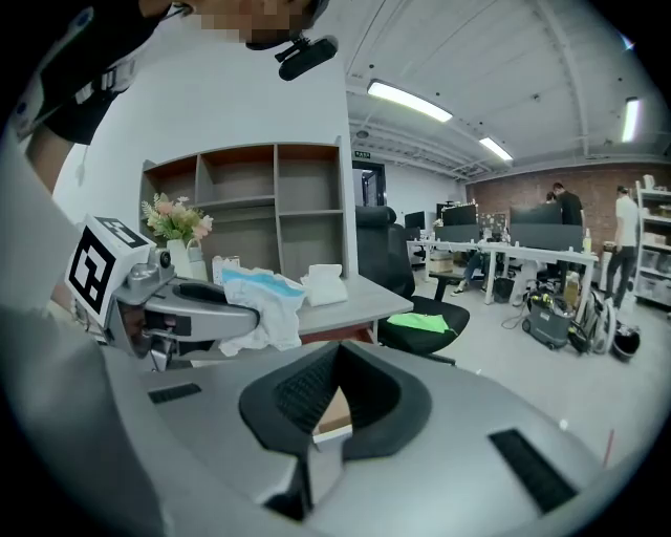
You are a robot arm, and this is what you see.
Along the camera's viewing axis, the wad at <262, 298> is 144 millimetres out.
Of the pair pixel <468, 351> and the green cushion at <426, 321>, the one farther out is pixel <468, 351>.
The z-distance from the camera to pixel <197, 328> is 102 millimetres.
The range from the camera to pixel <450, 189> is 3893 millimetres.
